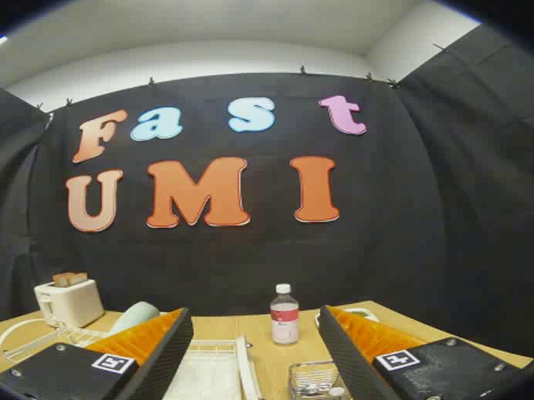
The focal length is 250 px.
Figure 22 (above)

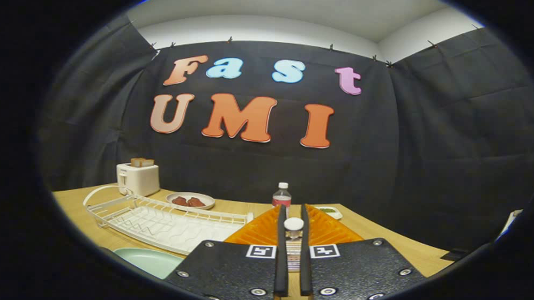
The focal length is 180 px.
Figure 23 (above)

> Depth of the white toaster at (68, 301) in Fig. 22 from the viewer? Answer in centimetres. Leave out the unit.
46.1
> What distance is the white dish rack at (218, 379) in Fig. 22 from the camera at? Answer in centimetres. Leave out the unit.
31.7
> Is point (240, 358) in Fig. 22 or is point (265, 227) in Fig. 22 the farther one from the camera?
point (265, 227) in Fig. 22
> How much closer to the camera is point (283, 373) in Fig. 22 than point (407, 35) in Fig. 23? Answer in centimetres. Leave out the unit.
52.6
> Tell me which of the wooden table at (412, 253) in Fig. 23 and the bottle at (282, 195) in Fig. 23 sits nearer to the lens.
wooden table
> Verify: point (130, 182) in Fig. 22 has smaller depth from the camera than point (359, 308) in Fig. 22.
no
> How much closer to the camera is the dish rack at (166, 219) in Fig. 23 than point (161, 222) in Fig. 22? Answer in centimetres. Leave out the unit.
32.7
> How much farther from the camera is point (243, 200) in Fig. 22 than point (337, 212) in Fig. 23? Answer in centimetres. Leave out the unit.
16.5
